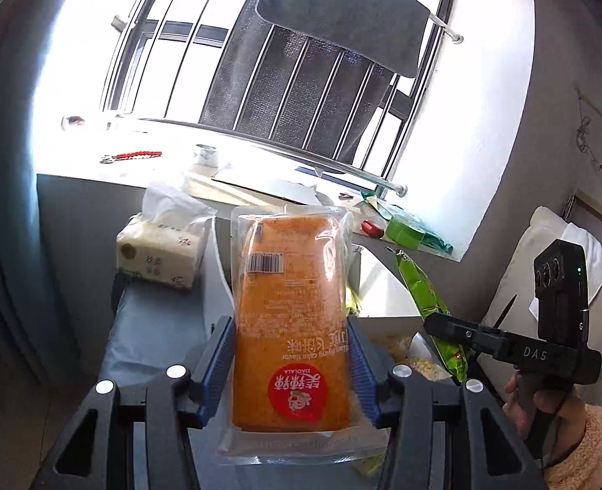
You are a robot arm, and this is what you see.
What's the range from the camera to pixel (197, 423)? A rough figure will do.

around 6 cm

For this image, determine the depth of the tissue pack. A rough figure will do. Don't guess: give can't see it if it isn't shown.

around 33 cm

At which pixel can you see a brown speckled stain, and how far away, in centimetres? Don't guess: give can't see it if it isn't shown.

can't see it

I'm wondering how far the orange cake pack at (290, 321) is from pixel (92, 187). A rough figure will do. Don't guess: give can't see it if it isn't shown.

around 46 cm

